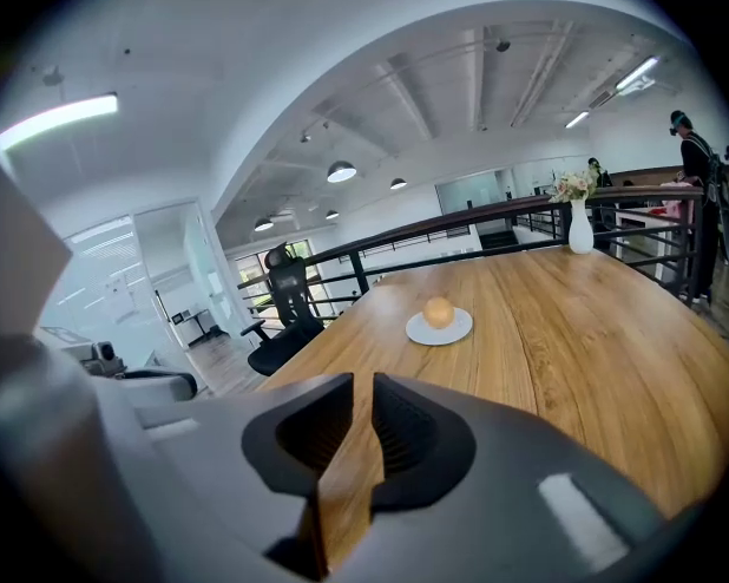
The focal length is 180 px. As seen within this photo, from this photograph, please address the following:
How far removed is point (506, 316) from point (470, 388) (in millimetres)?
215

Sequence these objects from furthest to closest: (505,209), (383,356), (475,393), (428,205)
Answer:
1. (428,205)
2. (505,209)
3. (383,356)
4. (475,393)

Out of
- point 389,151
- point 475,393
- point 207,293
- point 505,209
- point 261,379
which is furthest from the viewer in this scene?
point 389,151

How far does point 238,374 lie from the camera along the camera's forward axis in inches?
78.89

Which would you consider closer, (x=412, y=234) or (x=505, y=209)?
(x=505, y=209)

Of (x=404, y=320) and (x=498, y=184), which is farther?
(x=498, y=184)

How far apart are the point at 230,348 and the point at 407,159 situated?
6.97 meters

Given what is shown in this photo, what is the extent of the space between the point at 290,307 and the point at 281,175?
14.010 ft

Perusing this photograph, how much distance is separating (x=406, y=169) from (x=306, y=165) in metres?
3.23

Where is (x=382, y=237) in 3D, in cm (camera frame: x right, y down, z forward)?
(11.3, -32.9, 105.7)

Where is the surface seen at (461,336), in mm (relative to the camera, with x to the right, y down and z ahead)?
(198, 93, 332)

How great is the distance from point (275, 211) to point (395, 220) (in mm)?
4087

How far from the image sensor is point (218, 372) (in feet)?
7.15

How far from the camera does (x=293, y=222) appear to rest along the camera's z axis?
5.54 metres

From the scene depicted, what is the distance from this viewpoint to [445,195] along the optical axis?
5189 millimetres

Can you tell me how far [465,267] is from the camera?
28.12 inches

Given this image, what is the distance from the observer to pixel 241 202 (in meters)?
4.13

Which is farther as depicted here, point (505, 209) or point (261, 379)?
point (261, 379)

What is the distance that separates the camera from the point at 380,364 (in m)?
0.35

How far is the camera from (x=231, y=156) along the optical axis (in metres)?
1.41

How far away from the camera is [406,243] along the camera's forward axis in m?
6.27

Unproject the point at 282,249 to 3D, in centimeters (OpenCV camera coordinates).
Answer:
(-62.6, -31.8, 126.3)

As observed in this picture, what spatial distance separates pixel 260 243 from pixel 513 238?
7349mm
